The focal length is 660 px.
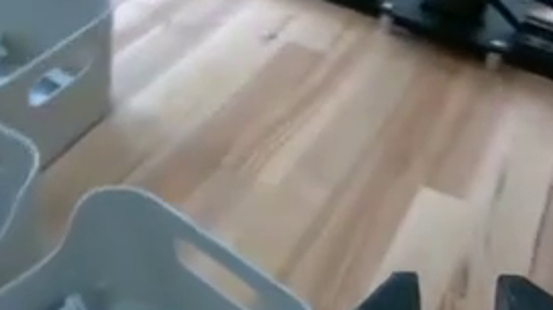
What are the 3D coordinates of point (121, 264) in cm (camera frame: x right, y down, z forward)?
(-7.8, 5.7, 35.6)

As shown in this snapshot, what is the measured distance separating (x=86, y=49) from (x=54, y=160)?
0.077 metres

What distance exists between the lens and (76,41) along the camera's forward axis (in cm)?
43.3

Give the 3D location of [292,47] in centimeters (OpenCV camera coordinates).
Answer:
(1.7, -9.3, 59.4)

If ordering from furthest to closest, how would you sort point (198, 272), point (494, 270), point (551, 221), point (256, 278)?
point (551, 221)
point (494, 270)
point (198, 272)
point (256, 278)

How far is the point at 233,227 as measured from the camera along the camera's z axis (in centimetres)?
42.9

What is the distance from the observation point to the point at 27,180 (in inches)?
13.26

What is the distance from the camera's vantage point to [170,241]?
1.104 feet

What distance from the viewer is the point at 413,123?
525 mm

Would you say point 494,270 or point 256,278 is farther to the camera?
point 494,270

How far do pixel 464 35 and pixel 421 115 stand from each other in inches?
4.50

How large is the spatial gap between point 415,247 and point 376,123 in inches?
5.13

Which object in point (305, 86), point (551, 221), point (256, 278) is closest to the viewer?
point (256, 278)

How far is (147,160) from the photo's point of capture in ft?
1.550

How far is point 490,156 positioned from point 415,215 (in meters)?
0.098

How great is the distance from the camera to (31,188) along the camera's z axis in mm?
339

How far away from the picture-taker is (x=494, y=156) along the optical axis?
0.500 metres

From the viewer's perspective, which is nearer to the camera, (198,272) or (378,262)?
(198,272)

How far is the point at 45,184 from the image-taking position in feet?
1.468

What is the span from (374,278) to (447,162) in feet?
0.439

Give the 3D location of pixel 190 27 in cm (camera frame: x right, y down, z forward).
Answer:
(-7.1, -11.0, 60.4)

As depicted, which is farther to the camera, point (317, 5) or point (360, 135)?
point (317, 5)

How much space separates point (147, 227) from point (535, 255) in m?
0.252
